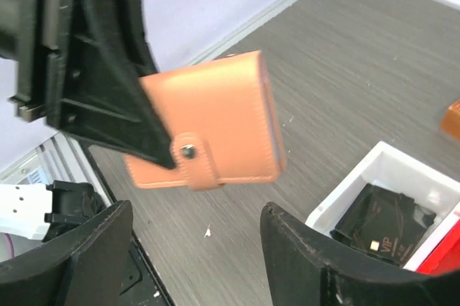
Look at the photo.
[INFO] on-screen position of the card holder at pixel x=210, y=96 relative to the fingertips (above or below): above
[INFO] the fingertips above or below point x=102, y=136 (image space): below
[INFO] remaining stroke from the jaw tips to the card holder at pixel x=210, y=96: 68 mm
